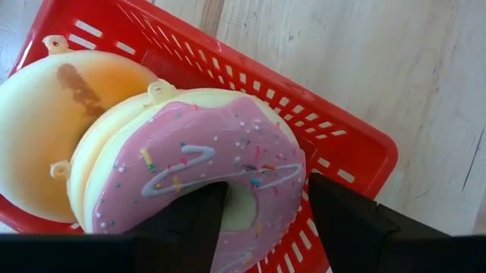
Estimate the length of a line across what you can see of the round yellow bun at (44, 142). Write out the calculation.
Physical size ≈ 6.6 cm
Edges: (11, 202), (95, 51)
Size in pixels = √((95 − 11)² + (202 − 51)²) = 173 px
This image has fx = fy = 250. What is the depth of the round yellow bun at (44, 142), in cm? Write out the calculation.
Depth = focal length × physical size ÷ size in pixels = 250 × 6.6 ÷ 173 = 9.5 cm
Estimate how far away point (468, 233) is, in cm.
14.4
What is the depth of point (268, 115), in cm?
8.5
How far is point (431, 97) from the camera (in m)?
0.143
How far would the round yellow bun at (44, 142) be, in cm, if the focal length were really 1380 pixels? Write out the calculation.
Depth = focal length × physical size ÷ size in pixels = 1380 × 6.6 ÷ 173 = 52.6 cm
